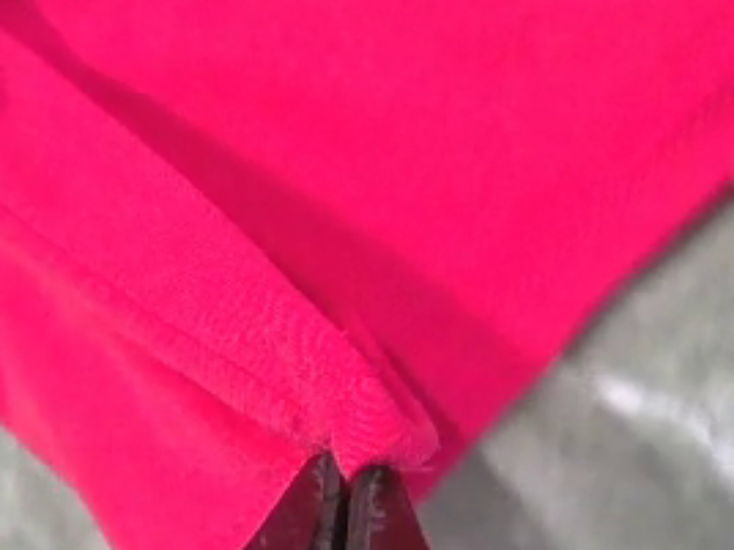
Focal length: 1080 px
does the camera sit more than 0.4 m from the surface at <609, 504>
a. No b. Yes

a

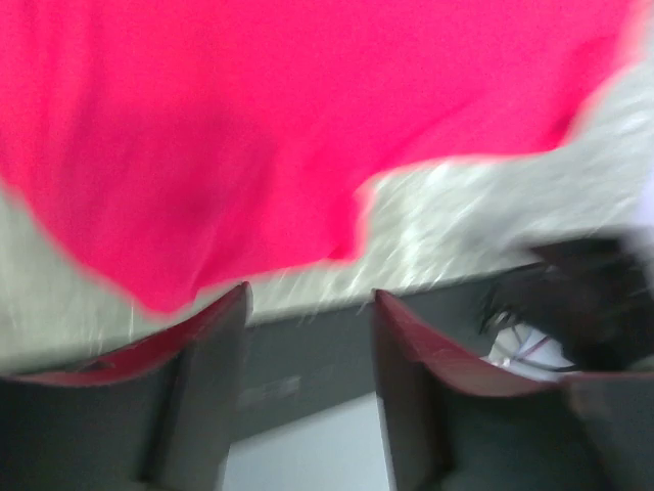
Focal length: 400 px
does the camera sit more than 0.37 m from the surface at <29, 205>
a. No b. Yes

a

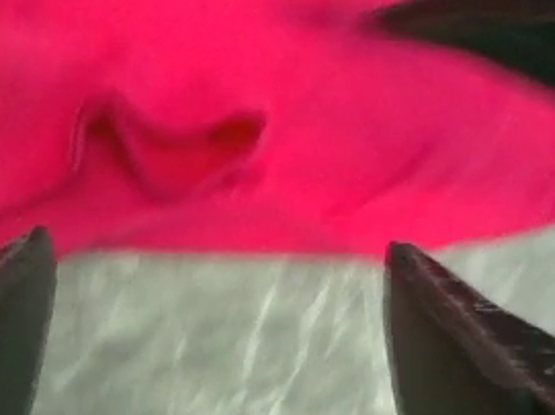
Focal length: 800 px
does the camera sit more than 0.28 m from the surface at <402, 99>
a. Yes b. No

a

